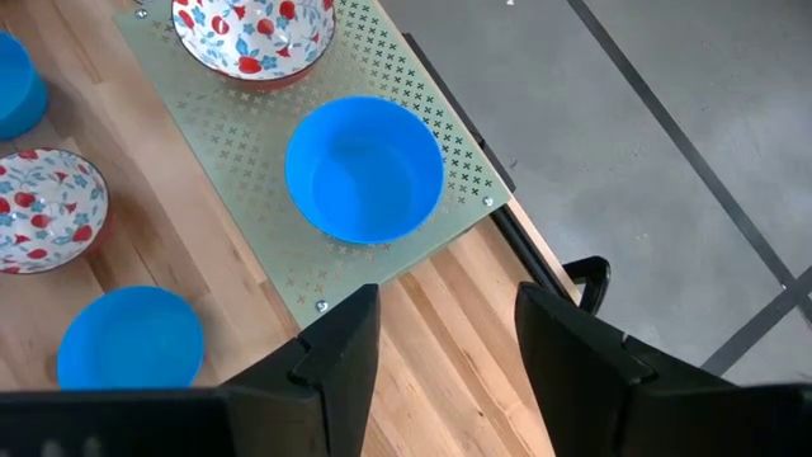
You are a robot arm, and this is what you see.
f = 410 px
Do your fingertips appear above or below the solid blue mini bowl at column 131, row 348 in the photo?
above
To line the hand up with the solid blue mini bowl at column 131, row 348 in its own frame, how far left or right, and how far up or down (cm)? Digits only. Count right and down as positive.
[-29.1, 19.8]
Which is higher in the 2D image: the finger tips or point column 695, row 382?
the finger tips
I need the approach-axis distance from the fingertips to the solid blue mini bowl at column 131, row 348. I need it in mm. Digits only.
240
